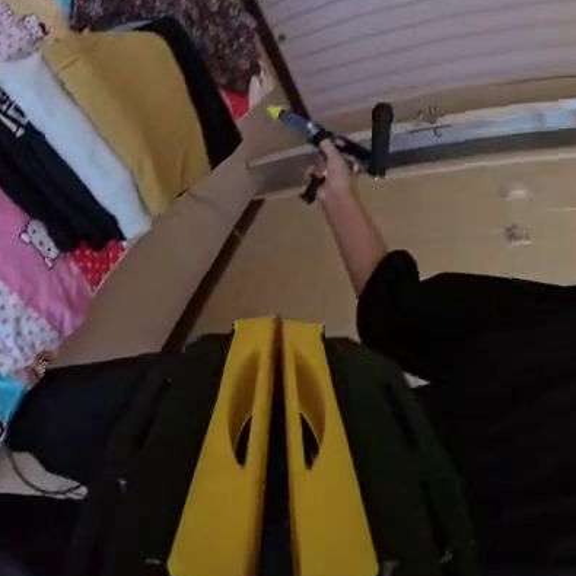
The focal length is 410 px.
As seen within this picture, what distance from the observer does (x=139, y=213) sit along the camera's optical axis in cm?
51.4

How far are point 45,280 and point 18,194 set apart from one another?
118 millimetres

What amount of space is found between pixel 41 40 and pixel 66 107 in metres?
0.184

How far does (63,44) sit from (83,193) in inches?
7.41

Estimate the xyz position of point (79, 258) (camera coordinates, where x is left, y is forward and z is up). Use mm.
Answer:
(292, 532, 46)

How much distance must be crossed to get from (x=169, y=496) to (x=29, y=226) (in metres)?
0.526

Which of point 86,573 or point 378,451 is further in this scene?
point 378,451

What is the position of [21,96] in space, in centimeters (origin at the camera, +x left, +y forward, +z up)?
(31.5, 40.2, 23.6)

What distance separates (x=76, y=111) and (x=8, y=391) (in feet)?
1.139

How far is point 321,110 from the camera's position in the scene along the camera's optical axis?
7.442ft

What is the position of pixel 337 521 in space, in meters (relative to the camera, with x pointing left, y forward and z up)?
(-0.009, 0.065, -0.041)

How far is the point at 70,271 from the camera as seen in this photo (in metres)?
0.517

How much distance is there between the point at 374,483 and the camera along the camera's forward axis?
0.072 metres

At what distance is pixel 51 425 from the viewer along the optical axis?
470 mm

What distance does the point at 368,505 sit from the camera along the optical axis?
0.222 ft

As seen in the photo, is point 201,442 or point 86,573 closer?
point 86,573

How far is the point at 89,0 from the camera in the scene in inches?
20.70

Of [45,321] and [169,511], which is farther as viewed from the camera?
[45,321]

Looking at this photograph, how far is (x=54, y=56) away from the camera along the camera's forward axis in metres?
0.397

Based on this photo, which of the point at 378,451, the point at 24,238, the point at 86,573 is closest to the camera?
the point at 86,573

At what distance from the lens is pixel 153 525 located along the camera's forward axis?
62 mm

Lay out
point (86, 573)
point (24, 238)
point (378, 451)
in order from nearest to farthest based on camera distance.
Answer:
1. point (86, 573)
2. point (378, 451)
3. point (24, 238)
